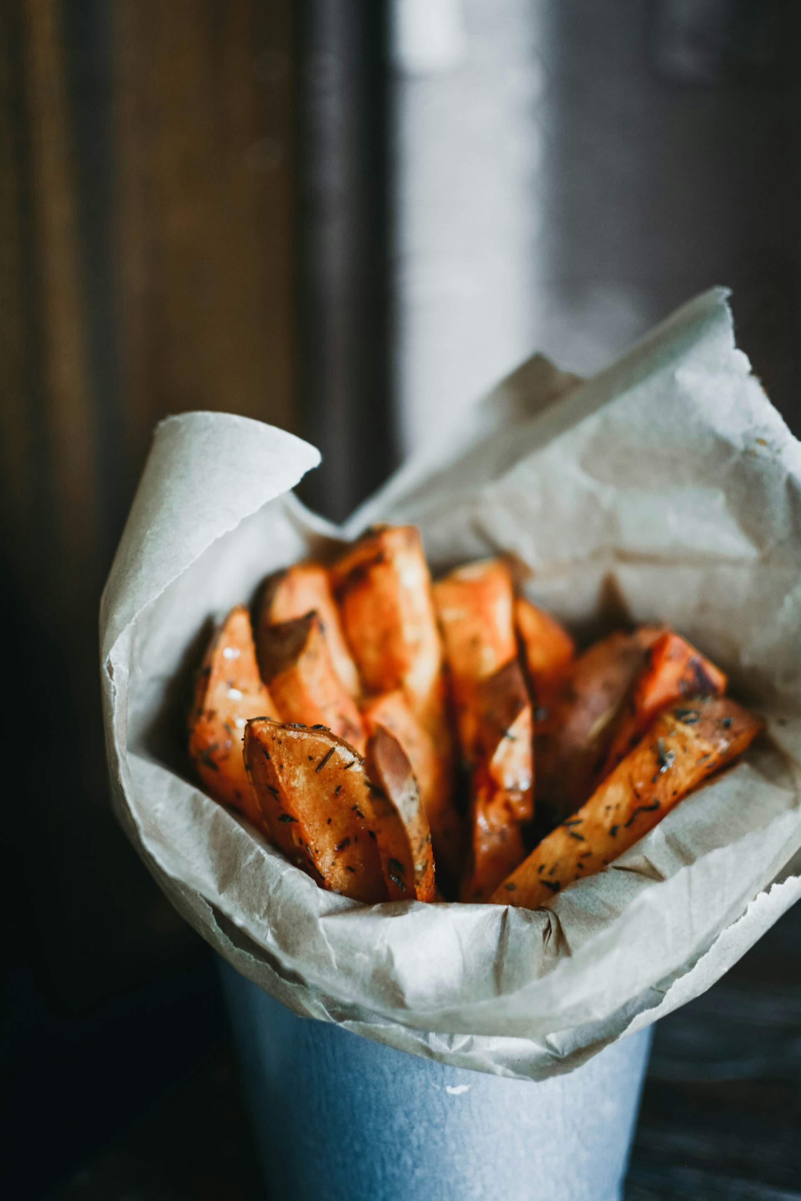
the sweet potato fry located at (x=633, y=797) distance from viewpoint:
22.0 cm
